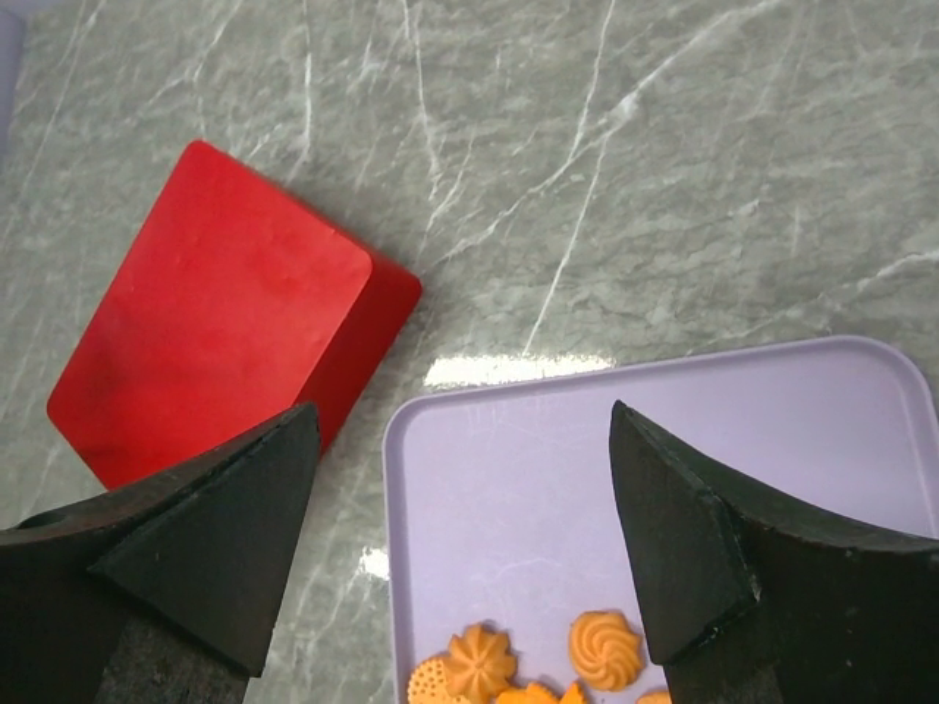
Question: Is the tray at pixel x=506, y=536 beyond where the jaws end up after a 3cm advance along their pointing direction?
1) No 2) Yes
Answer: 2

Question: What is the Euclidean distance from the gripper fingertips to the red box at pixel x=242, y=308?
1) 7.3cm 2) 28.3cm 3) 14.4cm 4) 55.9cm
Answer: 2

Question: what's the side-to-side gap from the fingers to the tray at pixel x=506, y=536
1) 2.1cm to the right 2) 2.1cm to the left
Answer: 1

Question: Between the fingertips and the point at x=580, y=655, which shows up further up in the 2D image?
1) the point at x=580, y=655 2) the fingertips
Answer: 2

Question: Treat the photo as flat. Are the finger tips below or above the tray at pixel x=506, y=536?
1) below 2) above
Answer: 2

